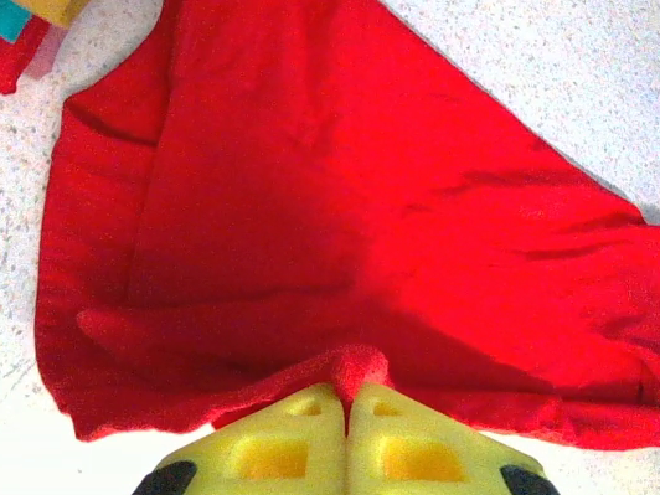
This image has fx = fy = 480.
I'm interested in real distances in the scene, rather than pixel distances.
Based on this photo, what's the distance between the spot at (x=98, y=45) and the spot at (x=521, y=156)? Answer: 11.9 inches
Which is nearer to the camera, would you say: the spot at (x=521, y=156) or the spot at (x=359, y=274)? Answer: the spot at (x=359, y=274)
distance from the spot at (x=51, y=407) to the spot at (x=412, y=46)? Answer: 12.0 inches
What's the distance from my viewpoint to the spot at (x=431, y=246)? Answer: 13.6 inches
I want to know how far the spot at (x=359, y=274) is from the spot at (x=410, y=130). Answer: 4.1 inches
The spot at (x=412, y=46) or the spot at (x=98, y=45), farther from camera? Answer: the spot at (x=412, y=46)
